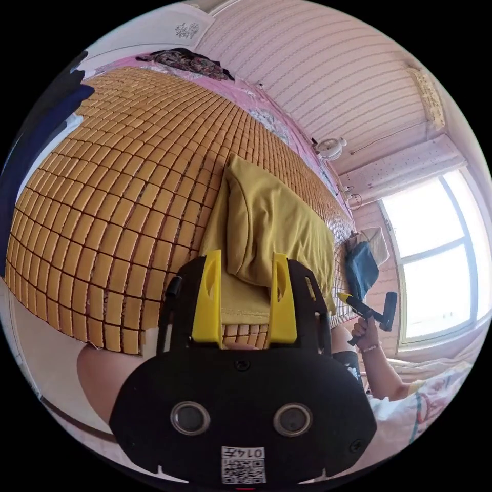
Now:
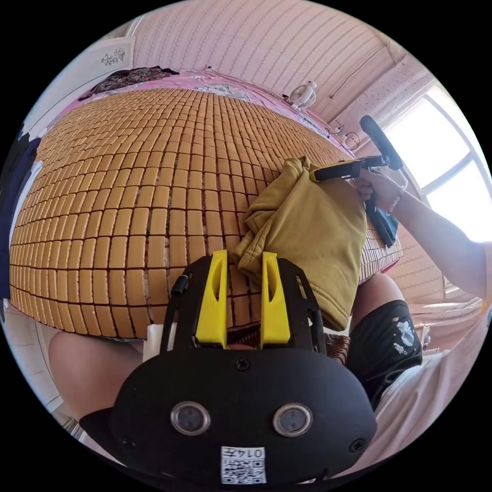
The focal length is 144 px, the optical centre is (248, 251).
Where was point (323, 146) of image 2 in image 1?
[332, 206]
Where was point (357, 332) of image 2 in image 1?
hidden
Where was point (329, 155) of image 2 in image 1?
[334, 216]
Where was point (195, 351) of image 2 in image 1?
on the gripper
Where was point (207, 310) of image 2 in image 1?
moved
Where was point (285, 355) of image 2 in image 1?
on the gripper
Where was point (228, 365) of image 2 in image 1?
on the gripper
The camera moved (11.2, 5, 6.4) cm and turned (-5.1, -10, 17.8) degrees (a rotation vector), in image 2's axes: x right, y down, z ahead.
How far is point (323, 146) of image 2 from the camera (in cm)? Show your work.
In image 1: (332, 206)
Lens distortion: too large to triangulate
Estimated depth ≈ 53.6 cm
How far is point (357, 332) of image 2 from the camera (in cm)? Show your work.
In image 1: hidden, so can't triangulate
Estimated depth ≈ 24.0 cm
